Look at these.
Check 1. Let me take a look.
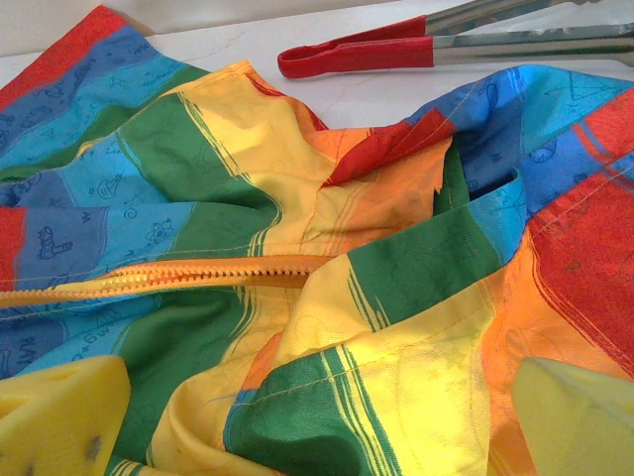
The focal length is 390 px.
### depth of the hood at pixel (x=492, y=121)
About 22.3 cm from the camera.

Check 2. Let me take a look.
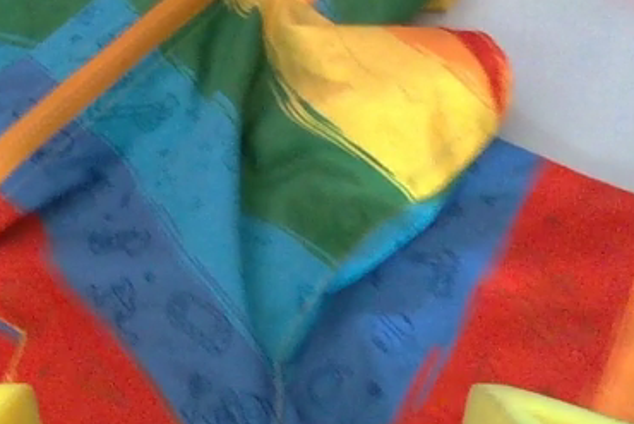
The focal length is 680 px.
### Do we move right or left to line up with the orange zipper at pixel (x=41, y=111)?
For the orange zipper at pixel (x=41, y=111), it's left.

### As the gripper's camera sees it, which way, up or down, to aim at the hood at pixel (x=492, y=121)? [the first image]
Direction: up.

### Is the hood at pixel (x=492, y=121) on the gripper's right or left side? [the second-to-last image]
Should be right.

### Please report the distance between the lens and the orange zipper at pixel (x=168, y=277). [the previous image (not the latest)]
Roughly 18.8 cm from the viewpoint.

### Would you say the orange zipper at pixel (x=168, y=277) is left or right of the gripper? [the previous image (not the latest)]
Left!

